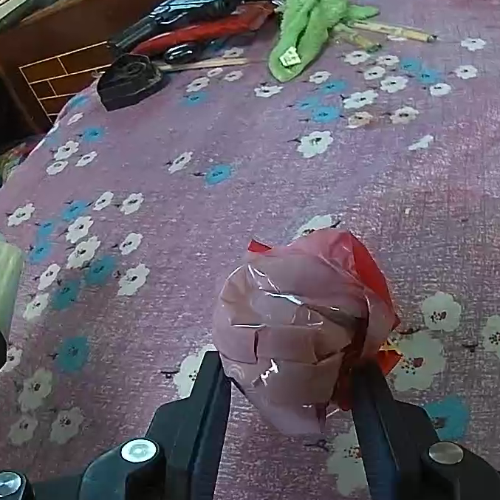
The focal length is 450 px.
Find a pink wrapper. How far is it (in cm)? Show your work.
Position in the image: (303, 329)
Endpoints: (234, 385), (374, 258)
Apparent size = sqrt((374 - 234)^2 + (385 - 258)^2) = 189 px
Actual size: about 4.5 cm
Distance from the camera = focal length * actual size / apparent size = 450 * 4.5 / 189 = 10.7 cm
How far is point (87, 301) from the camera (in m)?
0.242
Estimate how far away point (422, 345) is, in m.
0.176
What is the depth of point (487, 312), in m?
0.177
